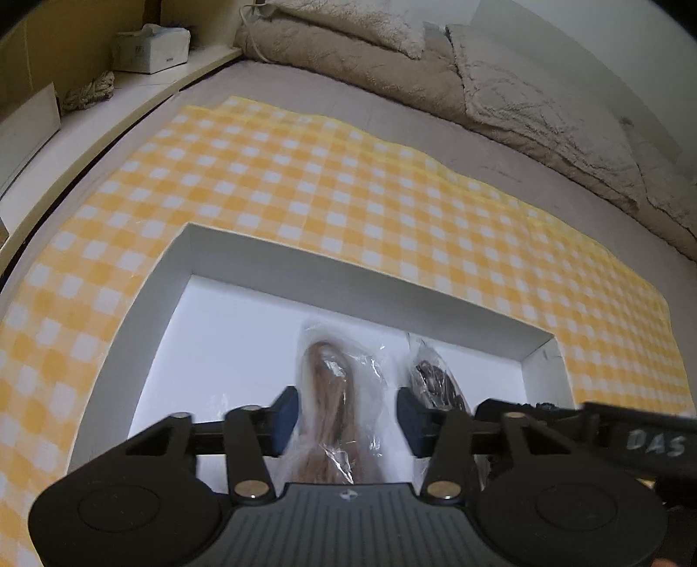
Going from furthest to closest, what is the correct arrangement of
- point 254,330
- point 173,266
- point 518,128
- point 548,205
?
1. point 518,128
2. point 548,205
3. point 254,330
4. point 173,266

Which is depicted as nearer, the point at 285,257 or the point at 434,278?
the point at 285,257

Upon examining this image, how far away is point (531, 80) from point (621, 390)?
77.7cm

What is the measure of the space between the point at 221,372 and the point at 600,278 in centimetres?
55.7

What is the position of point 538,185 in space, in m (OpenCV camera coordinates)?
(0.390, -0.271, 0.543)

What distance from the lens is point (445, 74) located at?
56.7 centimetres

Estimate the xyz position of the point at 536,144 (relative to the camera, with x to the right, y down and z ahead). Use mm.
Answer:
(462, -424, 614)

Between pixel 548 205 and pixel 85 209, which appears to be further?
pixel 548 205

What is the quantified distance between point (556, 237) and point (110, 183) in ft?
1.987

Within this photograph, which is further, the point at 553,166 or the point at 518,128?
the point at 553,166

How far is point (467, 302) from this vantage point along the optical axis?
22.9 cm

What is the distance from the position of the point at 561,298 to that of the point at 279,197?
14.19 inches

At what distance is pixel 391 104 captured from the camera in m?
0.558

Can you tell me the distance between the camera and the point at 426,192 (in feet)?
1.267

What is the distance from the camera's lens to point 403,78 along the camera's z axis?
540 millimetres

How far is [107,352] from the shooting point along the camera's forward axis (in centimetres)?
12.6

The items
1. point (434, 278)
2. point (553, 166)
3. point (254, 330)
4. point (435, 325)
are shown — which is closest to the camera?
point (254, 330)

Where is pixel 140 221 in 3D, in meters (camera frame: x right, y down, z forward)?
(-0.177, -0.082, 0.228)

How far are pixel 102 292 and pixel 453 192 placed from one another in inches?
16.64

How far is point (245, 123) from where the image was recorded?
353 millimetres

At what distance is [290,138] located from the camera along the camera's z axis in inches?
14.22

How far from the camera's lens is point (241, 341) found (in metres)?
0.205

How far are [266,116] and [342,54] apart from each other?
316 mm
